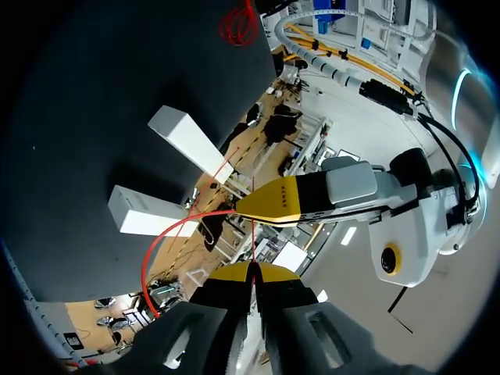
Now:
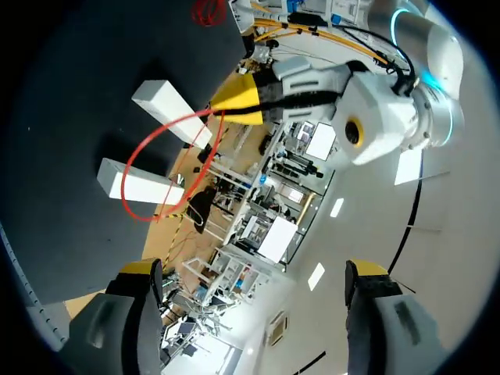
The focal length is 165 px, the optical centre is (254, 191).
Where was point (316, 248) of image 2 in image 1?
[323, 273]
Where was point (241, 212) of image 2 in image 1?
[252, 233]
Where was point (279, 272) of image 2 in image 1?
hidden
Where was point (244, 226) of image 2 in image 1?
[254, 247]
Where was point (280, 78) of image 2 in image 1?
[333, 204]
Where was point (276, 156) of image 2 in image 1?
hidden
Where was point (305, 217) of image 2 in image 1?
[316, 241]
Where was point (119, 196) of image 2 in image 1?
[129, 231]
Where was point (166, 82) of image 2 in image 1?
[186, 115]
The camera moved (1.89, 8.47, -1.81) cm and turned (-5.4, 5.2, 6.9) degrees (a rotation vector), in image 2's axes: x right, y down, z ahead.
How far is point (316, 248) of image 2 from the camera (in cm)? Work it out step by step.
In image 1: (323, 273)
Lens distortion: too large to triangulate
Depth by eye ~ 429.6 cm
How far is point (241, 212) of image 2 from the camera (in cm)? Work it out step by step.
In image 1: (252, 233)
Lens distortion: small
Without the rotation = (252, 233) rotated by (5.4, -5.2, -6.9) degrees = (241, 218)
Parallax in y = 218 - 212 = 6 px, too small to triangulate
Depth by eye ~ 197.6 cm
